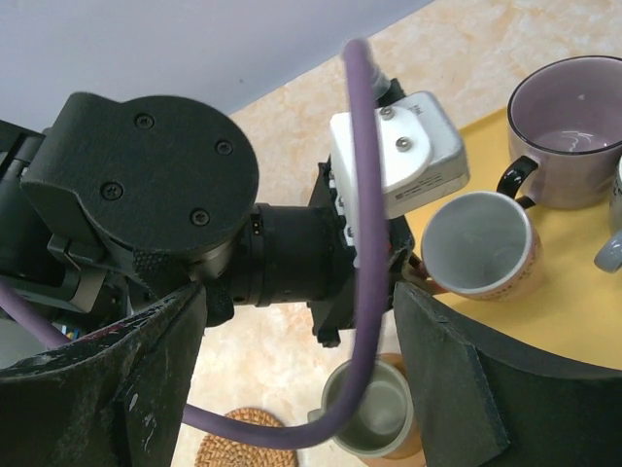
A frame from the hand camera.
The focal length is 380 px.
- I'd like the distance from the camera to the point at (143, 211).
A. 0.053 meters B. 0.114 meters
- B
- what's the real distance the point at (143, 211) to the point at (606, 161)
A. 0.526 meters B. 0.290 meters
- B
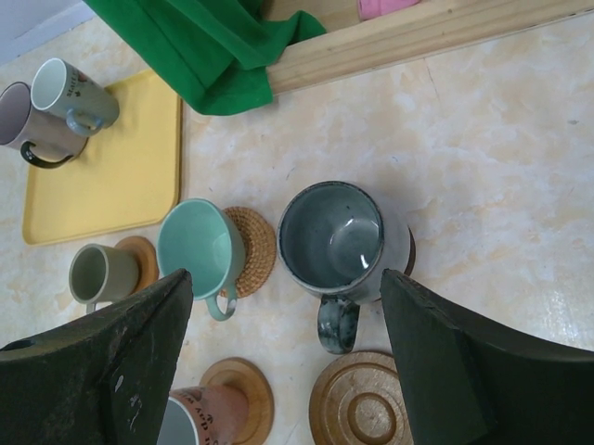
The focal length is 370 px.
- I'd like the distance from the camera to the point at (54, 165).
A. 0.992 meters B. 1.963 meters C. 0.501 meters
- C
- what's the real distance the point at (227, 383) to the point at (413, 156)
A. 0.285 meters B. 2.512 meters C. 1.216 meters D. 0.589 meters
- A
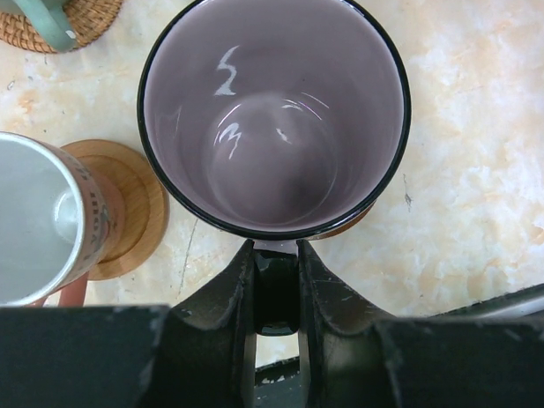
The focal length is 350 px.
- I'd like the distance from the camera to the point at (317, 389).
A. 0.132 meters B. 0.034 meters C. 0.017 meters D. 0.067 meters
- D
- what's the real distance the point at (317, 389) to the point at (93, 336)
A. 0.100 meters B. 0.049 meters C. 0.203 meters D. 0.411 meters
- B
